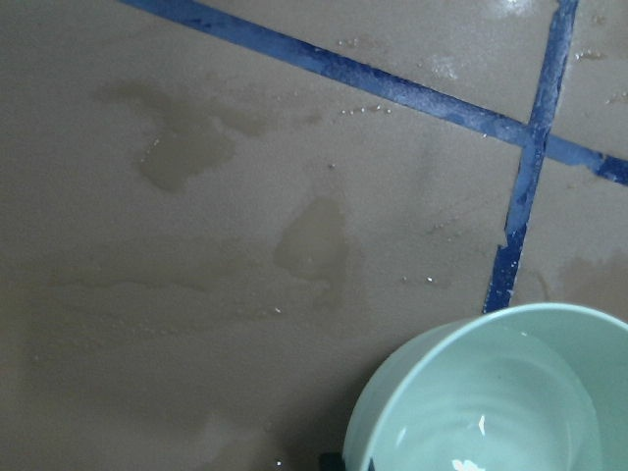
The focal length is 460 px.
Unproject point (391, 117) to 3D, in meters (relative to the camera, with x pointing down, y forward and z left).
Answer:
(-0.046, 0.175, -0.029)

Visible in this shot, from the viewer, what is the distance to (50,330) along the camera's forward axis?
5.97 inches

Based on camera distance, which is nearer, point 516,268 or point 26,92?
point 26,92

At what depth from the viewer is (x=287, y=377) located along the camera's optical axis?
16.3cm

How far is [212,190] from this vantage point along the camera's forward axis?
163mm

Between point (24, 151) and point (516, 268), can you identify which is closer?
point (24, 151)

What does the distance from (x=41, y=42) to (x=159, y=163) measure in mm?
57

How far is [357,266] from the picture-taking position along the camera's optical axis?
6.67 inches

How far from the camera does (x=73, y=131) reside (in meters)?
0.157

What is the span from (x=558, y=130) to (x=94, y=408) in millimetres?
204

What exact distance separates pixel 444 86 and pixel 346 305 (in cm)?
9.4

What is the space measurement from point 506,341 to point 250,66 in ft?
0.460

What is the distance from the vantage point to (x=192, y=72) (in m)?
0.164

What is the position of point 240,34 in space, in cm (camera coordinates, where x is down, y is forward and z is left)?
(-7.5, 16.8, 2.7)

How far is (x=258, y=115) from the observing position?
0.167 meters

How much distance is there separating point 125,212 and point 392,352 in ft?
0.356

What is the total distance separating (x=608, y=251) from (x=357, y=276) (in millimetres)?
107

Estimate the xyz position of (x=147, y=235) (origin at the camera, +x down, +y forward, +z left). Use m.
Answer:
(-0.001, 0.158, 0.058)

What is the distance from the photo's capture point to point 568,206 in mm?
185

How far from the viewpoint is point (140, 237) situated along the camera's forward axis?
0.158 meters
